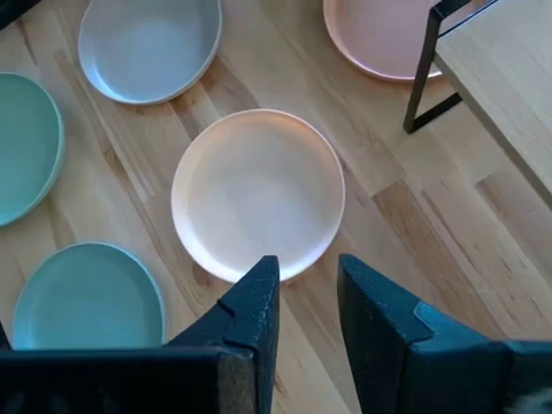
Of the spot at (163, 52) and the spot at (263, 354), is the latter farther from the camera? Reply YES or NO. NO.
Give me the depth of the spot at (521, 90). I need it in inches. Approx. 9.3 inches.
Along the camera's depth axis, how much farther is the spot at (181, 171) than the spot at (464, 91) (inches)? Approx. 6.5 inches.
